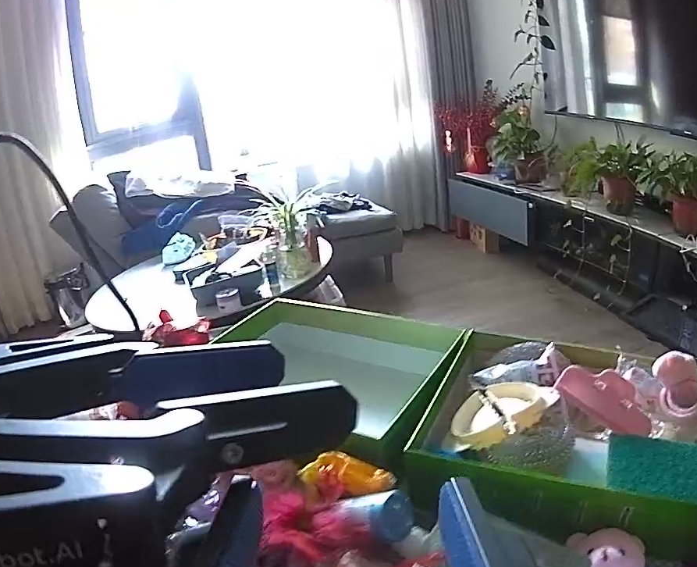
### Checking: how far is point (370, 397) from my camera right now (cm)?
53.5cm.

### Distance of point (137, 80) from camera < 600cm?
Yes.

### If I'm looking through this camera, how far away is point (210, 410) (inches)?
4.0in.

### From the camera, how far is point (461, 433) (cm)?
38.3cm.

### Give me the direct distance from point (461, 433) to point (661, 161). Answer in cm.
146.0cm.

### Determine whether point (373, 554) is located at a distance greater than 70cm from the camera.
No.

